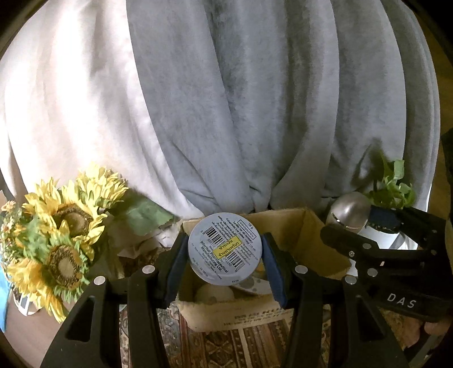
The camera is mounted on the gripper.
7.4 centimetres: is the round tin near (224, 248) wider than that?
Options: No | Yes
No
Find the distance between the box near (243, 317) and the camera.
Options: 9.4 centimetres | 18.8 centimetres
18.8 centimetres
